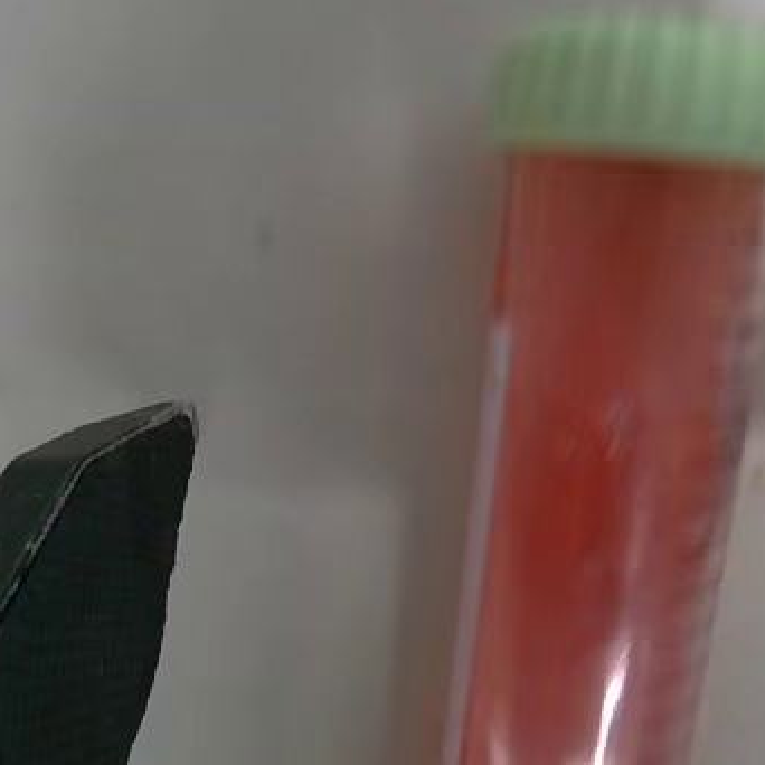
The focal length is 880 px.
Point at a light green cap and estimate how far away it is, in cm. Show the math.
Pixel: (618, 83)
Opposite edges: (660, 156), (673, 18)
Size in the image = √((673 − 660)² + (156 − 18)²) = 139 px
True size ≈ 1.3 cm
Depth = focal length × true size / size in the image = 880 × 1.3 / 139 = 8.2 cm
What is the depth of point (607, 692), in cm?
9.5
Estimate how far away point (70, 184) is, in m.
0.107
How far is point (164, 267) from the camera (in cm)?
10.8
